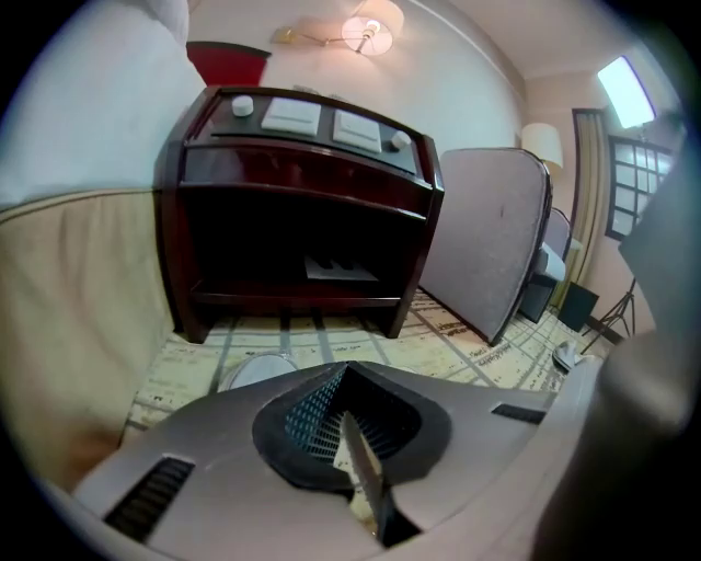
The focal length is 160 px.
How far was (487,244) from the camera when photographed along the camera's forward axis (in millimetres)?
453

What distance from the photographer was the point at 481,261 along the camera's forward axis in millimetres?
480

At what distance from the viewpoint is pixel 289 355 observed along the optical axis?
303 millimetres

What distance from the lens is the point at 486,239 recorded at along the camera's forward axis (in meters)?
0.46

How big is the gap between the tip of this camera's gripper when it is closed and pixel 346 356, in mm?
249

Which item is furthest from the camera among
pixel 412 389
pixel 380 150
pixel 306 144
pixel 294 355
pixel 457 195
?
pixel 457 195

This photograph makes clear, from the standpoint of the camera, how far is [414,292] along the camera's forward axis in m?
0.37

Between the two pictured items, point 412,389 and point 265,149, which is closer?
point 412,389

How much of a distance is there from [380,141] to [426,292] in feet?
2.20

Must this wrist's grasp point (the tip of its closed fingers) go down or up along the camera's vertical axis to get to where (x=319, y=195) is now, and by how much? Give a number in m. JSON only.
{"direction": "up", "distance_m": 0.180}

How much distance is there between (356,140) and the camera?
233 millimetres

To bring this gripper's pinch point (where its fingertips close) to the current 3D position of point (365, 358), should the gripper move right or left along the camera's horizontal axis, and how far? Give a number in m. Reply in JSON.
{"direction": "right", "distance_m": 0.033}

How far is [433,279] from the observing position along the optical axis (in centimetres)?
71.0

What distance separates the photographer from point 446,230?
646mm

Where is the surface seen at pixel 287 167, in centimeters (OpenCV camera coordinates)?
(-8.7, -16.3, 21.2)

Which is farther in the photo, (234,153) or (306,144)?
(306,144)

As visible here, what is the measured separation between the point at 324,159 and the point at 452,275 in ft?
2.05

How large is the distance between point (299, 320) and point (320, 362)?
139 millimetres

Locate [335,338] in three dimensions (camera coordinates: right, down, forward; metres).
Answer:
(-0.025, 0.145, 0.378)

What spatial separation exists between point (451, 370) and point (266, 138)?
0.58 m

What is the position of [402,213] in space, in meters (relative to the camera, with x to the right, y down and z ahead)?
(0.105, -0.119, 0.290)

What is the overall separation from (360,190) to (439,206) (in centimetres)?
17.4

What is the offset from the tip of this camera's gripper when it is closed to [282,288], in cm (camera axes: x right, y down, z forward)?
(-13.5, -2.9, 20.6)

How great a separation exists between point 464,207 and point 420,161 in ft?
1.32

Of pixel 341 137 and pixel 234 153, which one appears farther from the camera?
pixel 341 137

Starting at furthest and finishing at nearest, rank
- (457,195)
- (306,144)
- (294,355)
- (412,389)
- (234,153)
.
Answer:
(457,195) > (294,355) > (306,144) > (234,153) > (412,389)

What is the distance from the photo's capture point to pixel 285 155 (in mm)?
204
